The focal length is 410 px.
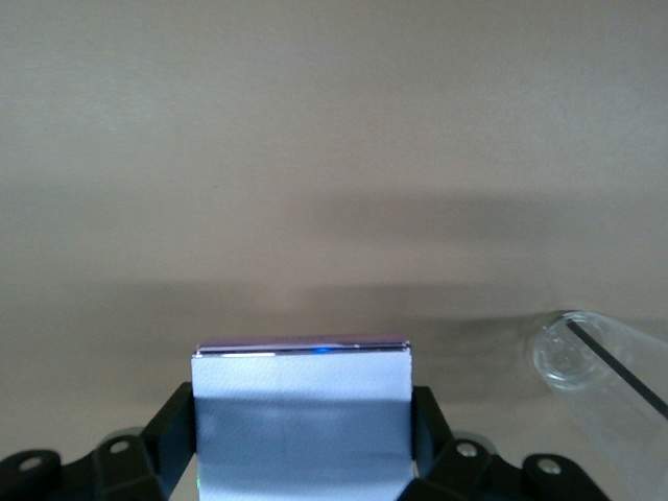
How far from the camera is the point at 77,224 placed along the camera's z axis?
0.256m

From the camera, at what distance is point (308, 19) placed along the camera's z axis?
236 millimetres

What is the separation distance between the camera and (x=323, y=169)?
257mm

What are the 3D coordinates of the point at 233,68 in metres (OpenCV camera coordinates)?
(-0.062, -0.110, 0.240)

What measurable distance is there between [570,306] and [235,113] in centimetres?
26.5

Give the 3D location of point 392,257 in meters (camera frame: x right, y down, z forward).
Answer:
(0.038, 0.003, 0.272)

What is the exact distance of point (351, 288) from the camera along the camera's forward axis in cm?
27.6

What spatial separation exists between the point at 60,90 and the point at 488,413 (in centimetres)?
36.2

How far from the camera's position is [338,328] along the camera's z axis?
28.2cm

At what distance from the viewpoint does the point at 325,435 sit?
0.138 meters

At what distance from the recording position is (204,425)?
139 mm

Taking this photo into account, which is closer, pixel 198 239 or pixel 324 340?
pixel 324 340

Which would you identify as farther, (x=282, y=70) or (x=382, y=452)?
(x=282, y=70)

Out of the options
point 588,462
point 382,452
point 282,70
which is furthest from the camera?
point 588,462

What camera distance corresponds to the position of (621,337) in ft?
0.973

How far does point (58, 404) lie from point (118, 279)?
0.106 metres

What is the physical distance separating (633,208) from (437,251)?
138 mm

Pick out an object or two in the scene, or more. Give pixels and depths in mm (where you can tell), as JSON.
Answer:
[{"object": "phone", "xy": [303, 385], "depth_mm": 136}, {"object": "clear cup", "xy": [585, 365]}]
